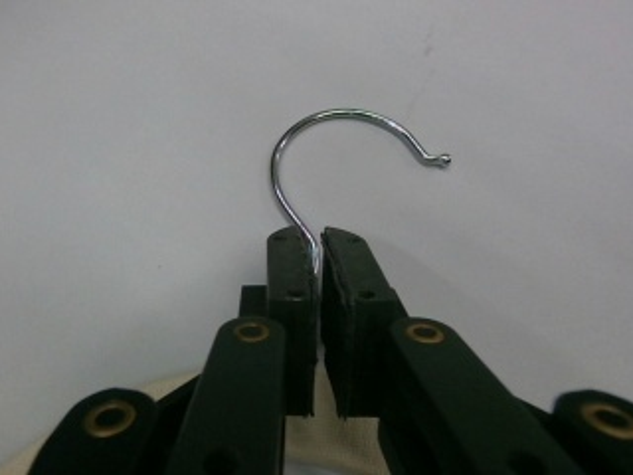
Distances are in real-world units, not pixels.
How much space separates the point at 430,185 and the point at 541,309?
0.043m

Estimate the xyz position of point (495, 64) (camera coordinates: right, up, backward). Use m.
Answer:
(0.060, 0.059, -0.151)

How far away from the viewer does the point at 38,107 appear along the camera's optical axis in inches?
4.85

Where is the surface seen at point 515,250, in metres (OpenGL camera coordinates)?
(0.053, -0.003, -0.120)

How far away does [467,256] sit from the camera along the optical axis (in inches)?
4.64

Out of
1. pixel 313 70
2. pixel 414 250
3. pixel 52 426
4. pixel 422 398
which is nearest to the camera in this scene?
pixel 422 398

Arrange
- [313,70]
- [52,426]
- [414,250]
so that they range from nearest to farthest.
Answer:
1. [52,426]
2. [414,250]
3. [313,70]

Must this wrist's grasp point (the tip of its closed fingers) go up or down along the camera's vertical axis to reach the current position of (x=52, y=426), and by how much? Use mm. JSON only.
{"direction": "down", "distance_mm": 33}

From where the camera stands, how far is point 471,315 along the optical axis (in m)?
0.111

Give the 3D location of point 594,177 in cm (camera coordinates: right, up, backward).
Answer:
(8.1, 1.8, -13.4)

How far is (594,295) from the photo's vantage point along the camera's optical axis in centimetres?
11.7

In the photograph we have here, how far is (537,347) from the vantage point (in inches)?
4.29

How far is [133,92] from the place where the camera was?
0.130 m

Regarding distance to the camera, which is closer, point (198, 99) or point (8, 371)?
point (8, 371)

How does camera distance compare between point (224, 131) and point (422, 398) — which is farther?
point (224, 131)

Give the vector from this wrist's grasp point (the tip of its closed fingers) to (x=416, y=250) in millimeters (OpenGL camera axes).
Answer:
(28, 5, -4)

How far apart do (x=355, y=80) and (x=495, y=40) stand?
5.5cm

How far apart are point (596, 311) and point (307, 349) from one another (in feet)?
0.271

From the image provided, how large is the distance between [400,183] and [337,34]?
0.204 ft

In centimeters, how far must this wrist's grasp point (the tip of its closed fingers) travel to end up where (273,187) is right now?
2.6

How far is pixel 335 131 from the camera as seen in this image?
0.431 ft

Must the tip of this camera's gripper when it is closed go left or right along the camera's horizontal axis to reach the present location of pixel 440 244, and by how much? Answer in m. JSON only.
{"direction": "right", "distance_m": 0.035}

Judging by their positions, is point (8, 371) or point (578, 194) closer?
point (8, 371)

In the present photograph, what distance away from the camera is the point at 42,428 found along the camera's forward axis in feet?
0.286

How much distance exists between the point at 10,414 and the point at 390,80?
0.140 meters

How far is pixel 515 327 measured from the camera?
11.1cm

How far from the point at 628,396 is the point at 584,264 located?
3.3 centimetres
